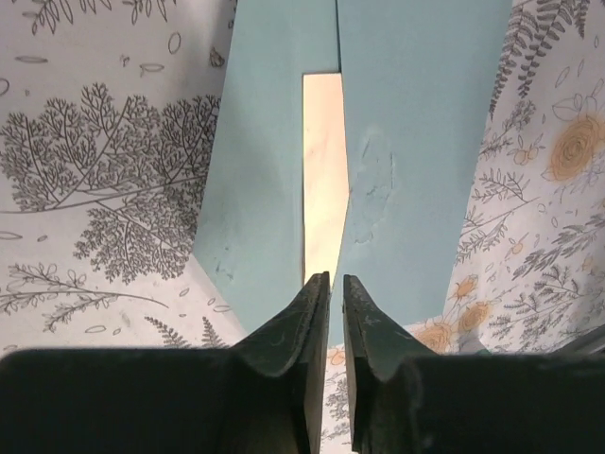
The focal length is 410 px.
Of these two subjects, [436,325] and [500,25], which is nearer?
[500,25]

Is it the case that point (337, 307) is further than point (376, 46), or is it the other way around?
point (337, 307)

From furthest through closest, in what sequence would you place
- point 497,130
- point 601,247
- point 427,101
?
point 601,247 → point 497,130 → point 427,101

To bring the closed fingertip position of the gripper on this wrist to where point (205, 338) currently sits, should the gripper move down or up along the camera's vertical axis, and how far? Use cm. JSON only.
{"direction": "down", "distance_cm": 4.1}

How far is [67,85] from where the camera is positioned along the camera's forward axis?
0.151 meters

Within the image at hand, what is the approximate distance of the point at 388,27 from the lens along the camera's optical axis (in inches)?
6.90

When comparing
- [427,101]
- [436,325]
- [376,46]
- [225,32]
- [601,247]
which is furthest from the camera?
[601,247]

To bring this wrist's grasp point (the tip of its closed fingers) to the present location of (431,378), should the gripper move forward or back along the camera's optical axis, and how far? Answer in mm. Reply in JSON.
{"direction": "back", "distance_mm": 113}

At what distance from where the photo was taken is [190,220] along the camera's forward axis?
0.191 metres

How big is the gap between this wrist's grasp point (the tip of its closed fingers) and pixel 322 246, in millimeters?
72

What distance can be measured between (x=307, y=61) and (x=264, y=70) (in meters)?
0.019

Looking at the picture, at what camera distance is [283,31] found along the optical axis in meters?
0.163

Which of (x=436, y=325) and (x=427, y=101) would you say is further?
(x=436, y=325)

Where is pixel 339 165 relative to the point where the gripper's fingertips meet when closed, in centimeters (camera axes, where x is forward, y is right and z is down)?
(5.1, 0.7, -5.1)

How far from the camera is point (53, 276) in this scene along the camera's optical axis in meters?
0.184

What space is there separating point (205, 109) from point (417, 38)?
0.329 ft

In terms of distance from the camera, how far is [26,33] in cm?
14.1

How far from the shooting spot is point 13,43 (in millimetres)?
141

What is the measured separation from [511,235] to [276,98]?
19.8 centimetres

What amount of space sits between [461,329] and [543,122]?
16.5 centimetres

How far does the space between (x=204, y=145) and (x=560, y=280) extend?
1.021ft

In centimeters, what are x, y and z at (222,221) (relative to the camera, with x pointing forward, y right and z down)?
(19.6, -3.7, -0.2)

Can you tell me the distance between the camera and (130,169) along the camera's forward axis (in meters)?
0.172

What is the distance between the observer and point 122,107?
6.28 inches

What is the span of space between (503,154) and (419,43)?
9.4 centimetres

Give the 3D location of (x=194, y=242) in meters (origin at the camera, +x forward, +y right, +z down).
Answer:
(0.197, -0.051, 0.007)

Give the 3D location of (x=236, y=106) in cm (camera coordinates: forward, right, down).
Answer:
(17.2, -2.7, -5.0)
